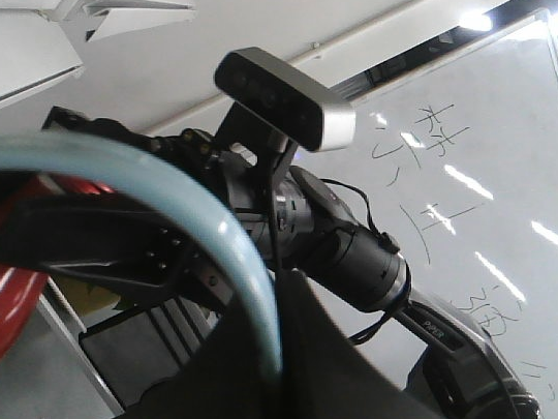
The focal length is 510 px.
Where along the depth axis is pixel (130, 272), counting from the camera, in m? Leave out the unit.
0.23
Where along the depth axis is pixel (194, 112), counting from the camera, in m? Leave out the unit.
1.30
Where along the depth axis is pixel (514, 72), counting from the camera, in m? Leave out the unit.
1.04
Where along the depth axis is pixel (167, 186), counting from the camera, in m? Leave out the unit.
0.08
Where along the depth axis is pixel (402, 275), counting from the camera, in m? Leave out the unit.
0.41
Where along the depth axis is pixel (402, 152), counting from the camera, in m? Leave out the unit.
1.09
